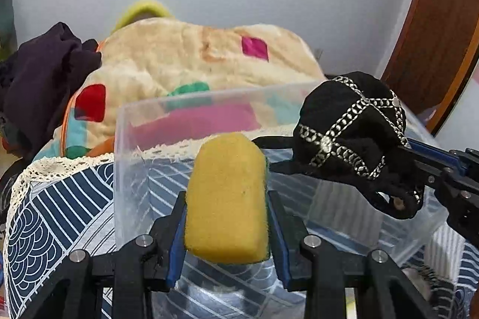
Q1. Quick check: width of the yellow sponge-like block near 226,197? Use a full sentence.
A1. The real width of the yellow sponge-like block near 226,197 is roughly 36 mm.

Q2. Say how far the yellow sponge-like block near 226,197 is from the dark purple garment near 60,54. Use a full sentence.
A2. A straight line from the yellow sponge-like block near 226,197 to the dark purple garment near 60,54 would be 535 mm long.

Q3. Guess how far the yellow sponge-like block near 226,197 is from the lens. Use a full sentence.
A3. The z-distance from the camera to the yellow sponge-like block near 226,197 is 95 mm.

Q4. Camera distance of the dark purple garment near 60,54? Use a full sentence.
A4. The picture puts the dark purple garment near 60,54 at a depth of 392 mm.

